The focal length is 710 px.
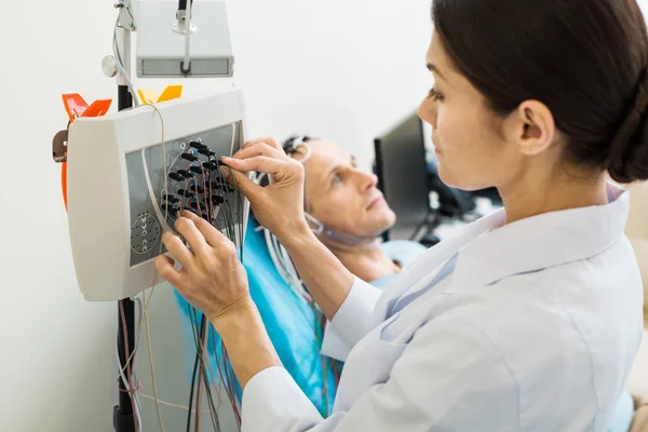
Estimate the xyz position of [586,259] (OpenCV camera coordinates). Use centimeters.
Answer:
(36, 6, 96)

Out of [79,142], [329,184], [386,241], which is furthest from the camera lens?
[386,241]

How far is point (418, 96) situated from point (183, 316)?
1961 mm

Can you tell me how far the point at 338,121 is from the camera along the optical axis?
2.69 metres

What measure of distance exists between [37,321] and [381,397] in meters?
0.91

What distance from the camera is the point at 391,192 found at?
2.37 meters

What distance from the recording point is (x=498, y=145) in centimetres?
94

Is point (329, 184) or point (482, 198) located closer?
point (329, 184)

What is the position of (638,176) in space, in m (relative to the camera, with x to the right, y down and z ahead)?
(0.43, -0.05, 0.96)

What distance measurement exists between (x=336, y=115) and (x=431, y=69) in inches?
67.1

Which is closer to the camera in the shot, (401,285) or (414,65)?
(401,285)

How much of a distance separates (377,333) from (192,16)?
588mm

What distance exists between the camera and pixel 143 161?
3.52 ft

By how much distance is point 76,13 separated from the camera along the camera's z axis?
1.49 m

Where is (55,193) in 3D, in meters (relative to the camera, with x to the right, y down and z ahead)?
(-0.57, -0.05, 1.51)

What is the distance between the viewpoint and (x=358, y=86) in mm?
2789

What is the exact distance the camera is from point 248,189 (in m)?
1.28

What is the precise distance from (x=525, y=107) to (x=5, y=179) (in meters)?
1.01

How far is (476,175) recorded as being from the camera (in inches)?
38.7

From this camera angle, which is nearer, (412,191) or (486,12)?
(486,12)

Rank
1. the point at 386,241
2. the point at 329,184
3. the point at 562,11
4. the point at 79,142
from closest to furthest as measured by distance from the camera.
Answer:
the point at 562,11 < the point at 79,142 < the point at 329,184 < the point at 386,241

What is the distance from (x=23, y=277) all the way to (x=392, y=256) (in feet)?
4.18

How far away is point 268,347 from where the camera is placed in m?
1.12
